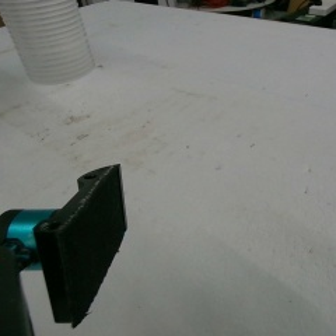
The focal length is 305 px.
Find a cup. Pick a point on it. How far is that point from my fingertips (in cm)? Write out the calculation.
Where the fingertips would meet: at (230, 191), depth ≈ 11.2 cm
Cup: at (52, 42), depth ≈ 28.7 cm
Forward = object depth - fingertip depth = 28.7 - 11.2 = 17.5 cm
Right of the fingertips ≈ -15.5 cm
Down from the fingertips ≈ -12.8 cm
Straight-line distance = sqrt(forward^2 + right^2 + down^2) = sqrt(17.5^2 + (-15.5)^2 + (-12.8)^2) = 26.7 cm
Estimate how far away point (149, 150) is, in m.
0.210
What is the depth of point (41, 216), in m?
0.076
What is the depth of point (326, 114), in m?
0.233
